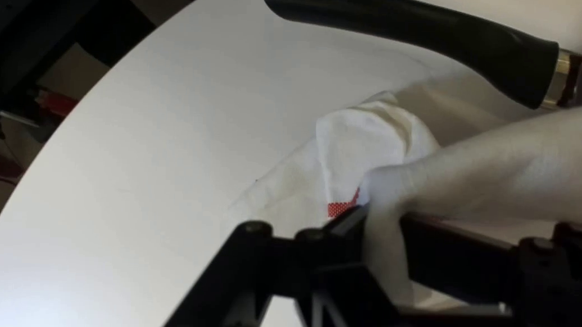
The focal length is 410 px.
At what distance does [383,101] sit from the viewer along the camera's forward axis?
1.010 feet

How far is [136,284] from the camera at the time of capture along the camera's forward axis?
1.097 ft

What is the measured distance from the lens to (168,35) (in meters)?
0.375

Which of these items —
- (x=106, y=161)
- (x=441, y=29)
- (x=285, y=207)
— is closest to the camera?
(x=441, y=29)

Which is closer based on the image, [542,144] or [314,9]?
[542,144]

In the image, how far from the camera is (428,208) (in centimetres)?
14.3

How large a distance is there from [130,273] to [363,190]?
0.255 meters

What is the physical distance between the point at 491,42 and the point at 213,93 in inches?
8.47

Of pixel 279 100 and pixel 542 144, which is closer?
pixel 542 144

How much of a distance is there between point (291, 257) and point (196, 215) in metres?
0.233

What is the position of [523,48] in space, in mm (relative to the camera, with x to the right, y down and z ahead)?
(138, -68, 242)

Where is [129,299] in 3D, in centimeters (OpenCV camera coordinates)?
(-13.0, 10.9, 33.3)

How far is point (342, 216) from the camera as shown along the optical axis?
0.148 meters

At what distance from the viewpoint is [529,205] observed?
140 millimetres

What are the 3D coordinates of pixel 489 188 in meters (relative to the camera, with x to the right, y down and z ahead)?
(0.068, 0.009, 0.139)

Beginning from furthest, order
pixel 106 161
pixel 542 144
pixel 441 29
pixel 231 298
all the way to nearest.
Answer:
pixel 106 161 → pixel 441 29 → pixel 542 144 → pixel 231 298

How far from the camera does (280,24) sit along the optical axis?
1.152 ft

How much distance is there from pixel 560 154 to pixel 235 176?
0.241 m

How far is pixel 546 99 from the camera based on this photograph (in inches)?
9.73

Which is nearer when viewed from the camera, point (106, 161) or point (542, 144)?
point (542, 144)

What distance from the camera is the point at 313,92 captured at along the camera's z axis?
33.2 cm

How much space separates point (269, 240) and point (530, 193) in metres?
0.090

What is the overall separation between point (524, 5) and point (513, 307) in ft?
0.945
